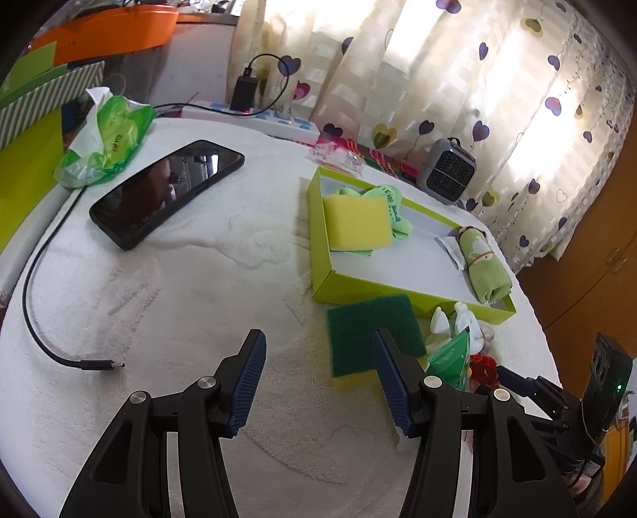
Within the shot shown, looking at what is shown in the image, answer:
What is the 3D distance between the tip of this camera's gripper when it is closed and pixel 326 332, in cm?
4.0

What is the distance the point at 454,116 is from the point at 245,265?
584mm

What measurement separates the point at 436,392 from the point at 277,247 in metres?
0.164

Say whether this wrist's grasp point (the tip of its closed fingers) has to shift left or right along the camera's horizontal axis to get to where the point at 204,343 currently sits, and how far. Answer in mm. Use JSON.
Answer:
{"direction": "left", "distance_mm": 68}

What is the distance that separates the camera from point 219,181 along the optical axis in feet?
0.718

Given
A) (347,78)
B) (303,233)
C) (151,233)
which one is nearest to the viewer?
(151,233)

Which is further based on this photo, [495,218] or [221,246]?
[495,218]

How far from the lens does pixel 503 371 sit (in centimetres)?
18.8

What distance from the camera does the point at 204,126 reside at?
279 millimetres

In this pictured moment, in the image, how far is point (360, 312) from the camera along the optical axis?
0.149 meters

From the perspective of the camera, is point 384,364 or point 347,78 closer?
point 384,364

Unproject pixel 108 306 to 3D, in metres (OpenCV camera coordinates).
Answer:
(-0.135, 0.023, 0.114)

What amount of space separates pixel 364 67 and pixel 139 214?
0.468m

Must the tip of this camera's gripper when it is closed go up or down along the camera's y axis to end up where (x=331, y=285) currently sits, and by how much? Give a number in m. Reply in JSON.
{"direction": "up", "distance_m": 0.024}

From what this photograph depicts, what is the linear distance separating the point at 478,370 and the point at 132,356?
0.922ft

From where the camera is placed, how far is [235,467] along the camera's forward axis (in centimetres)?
9.3

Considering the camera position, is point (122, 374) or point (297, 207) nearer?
point (122, 374)

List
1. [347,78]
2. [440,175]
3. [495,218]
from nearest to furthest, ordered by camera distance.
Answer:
[347,78], [440,175], [495,218]

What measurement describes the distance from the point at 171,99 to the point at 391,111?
48.6 centimetres

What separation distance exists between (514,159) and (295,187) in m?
0.719

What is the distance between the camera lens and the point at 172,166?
19.7 cm

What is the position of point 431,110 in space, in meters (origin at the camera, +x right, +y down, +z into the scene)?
(0.260, -0.363, 0.429)

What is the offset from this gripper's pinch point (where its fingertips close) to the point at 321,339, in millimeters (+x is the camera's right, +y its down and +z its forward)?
(3, 13, 34)

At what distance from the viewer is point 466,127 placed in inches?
18.53

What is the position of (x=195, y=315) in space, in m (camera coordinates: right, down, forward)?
(-0.077, 0.029, 0.139)

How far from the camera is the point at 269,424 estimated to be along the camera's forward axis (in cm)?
11.6

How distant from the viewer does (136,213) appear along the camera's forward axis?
0.154 metres
